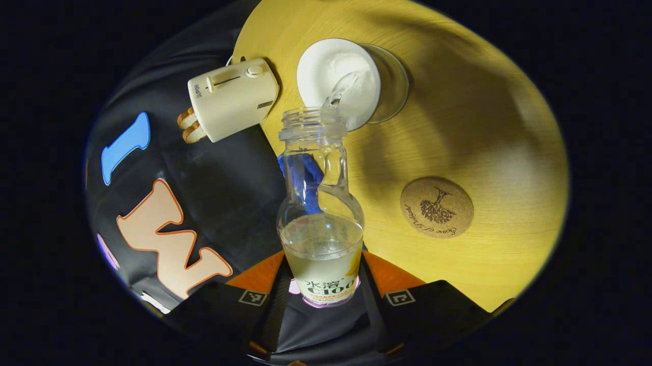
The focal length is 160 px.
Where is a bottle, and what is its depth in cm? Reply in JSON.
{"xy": [320, 220], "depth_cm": 8.8}
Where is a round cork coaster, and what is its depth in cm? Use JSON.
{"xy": [435, 201], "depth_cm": 14.6}
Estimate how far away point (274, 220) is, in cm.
46.2
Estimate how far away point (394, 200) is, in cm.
20.0
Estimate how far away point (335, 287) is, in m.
0.10
